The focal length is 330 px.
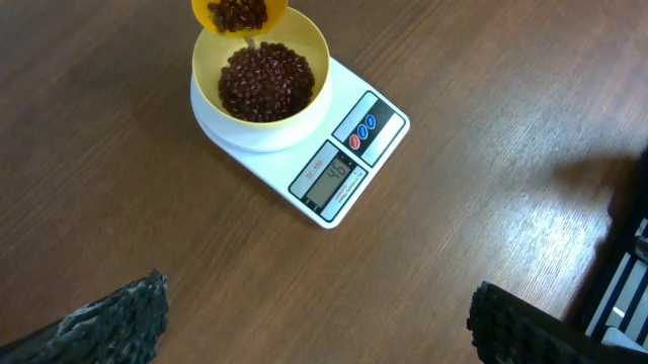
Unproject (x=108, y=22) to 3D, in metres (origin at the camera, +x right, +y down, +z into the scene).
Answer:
(-0.250, -0.186, 0.377)

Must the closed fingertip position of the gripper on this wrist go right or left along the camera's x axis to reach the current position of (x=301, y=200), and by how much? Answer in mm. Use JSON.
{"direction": "left", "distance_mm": 22}

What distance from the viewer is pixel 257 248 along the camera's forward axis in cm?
33.5

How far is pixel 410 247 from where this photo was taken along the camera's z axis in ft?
1.138

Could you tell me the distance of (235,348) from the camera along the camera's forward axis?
312 mm

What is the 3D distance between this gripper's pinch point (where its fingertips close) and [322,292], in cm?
24.7

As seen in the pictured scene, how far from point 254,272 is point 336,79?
22.0 cm

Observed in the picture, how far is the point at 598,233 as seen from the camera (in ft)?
1.206

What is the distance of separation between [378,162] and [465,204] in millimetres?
110

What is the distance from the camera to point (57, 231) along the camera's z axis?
1.062ft

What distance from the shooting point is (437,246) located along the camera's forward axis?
0.349 metres

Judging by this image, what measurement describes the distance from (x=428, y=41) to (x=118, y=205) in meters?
0.398

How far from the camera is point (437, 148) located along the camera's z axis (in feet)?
1.227

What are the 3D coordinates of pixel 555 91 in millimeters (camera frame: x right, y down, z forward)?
(285, -113, 403)

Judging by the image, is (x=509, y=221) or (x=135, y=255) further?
(x=509, y=221)

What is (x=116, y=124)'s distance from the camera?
35.2 cm

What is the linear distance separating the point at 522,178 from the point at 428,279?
0.162 meters

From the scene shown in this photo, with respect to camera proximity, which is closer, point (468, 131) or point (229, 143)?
point (229, 143)

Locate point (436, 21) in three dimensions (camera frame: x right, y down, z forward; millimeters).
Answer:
(141, -203, 411)

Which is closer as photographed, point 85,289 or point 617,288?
point 85,289

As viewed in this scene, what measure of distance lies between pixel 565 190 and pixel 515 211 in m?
0.069

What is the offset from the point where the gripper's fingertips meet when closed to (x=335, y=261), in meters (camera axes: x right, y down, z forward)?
(0.012, 0.047, 0.242)

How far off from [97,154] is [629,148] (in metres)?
0.610

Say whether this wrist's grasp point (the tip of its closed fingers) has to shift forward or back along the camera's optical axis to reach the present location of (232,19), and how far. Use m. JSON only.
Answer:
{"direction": "forward", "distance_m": 0.138}

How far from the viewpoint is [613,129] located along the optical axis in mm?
398
